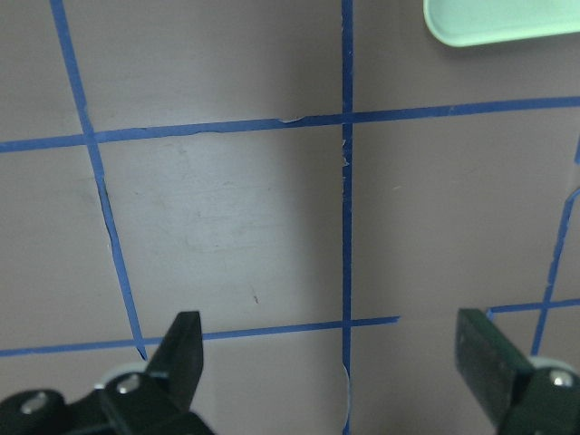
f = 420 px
which is nearer, the point at column 416, row 301 or the point at column 84, row 101 The point at column 84, row 101 is closer to the camera.
Need to know if the point at column 175, row 130 is further from the camera than the point at column 140, row 328. Answer yes or no. no
Hey, which is nearer the camera, the point at column 143, row 307 or the point at column 446, row 379? the point at column 143, row 307
Estimate the distance between the camera and the point at column 123, row 236. 430 mm or so.
The point at column 143, row 307 to the point at column 123, row 236, how far? roughly 88 mm
Please estimate how far the point at column 416, row 301 lies from the point at column 140, row 328. About 314 mm.
